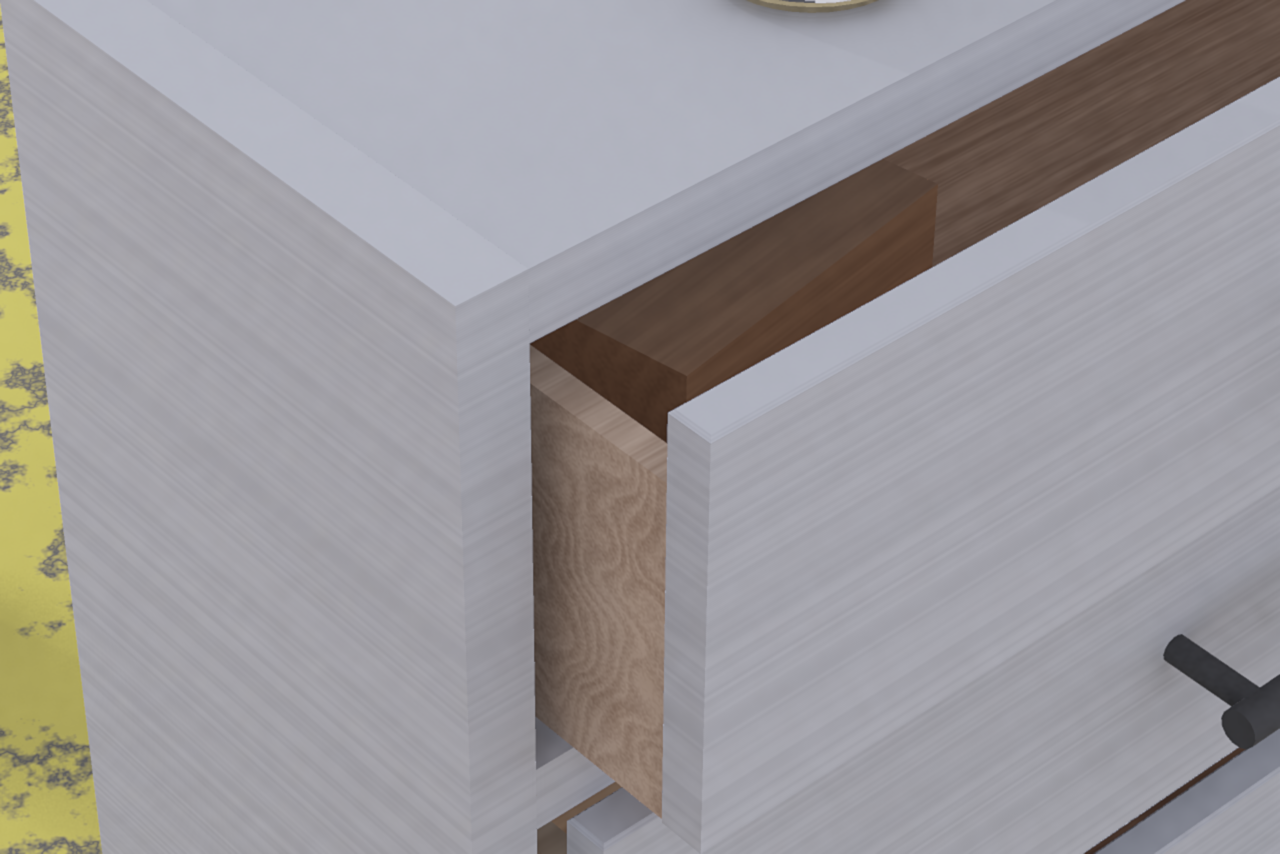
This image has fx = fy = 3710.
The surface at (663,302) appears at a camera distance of 79 cm.
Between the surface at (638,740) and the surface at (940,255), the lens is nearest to the surface at (638,740).
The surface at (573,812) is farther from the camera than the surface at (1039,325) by 20 cm.
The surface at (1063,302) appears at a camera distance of 75 cm.
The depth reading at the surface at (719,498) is 70 cm.
